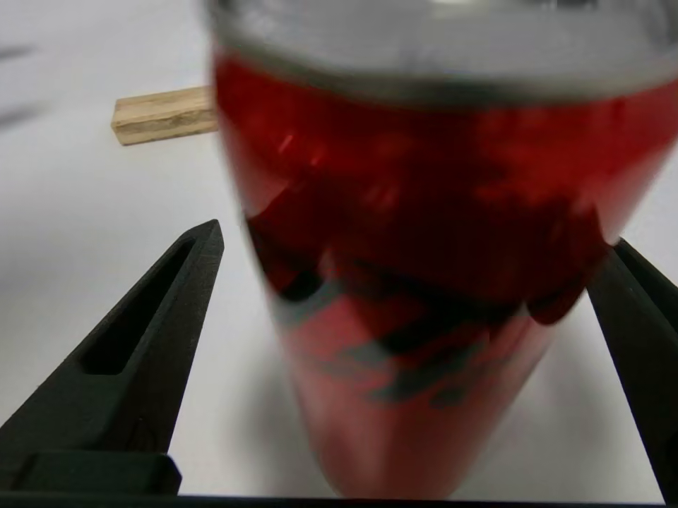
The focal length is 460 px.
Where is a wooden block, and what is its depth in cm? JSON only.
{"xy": [167, 115], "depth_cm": 29.6}
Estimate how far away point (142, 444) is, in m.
0.080
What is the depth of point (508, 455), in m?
0.181
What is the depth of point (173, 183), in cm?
28.5
